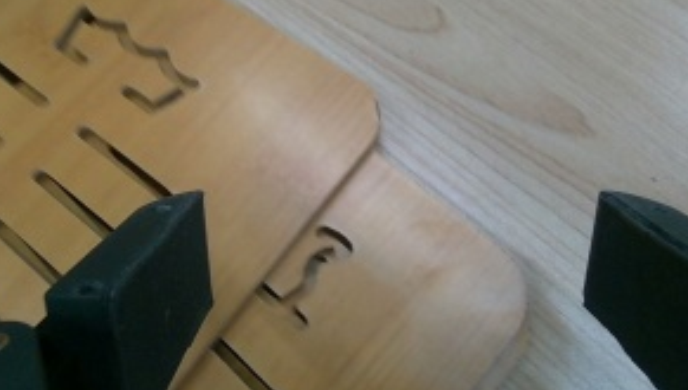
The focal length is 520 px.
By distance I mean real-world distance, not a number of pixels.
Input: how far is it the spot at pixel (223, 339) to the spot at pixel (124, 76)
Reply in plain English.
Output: Estimated: 7.7 centimeters.
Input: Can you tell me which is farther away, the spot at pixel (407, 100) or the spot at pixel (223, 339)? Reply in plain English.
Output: The spot at pixel (407, 100).
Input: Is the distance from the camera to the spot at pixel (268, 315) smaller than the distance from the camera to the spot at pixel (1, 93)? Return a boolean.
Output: True
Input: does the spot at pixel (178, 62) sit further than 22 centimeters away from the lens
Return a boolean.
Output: False
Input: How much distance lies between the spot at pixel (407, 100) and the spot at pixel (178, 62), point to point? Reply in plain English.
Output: ~6.4 centimeters
